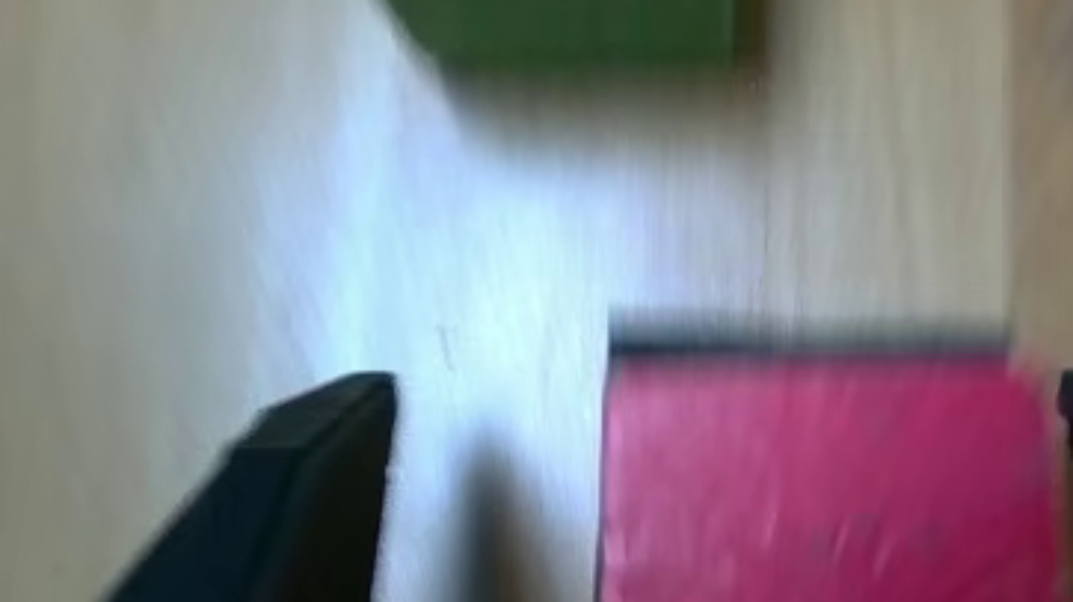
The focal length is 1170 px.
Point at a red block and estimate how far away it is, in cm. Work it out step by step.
Location: (831, 594)
Edges: (600, 591), (1062, 591)
Apparent span = 1062 - 600 = 462 px
Actual span ≈ 4.2 cm
Depth = focal length · actual span / apparent span = 1170 · 4.2 / 462 = 10.6 cm
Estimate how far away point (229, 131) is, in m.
0.161
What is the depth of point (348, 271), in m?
0.155
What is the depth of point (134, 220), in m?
0.160
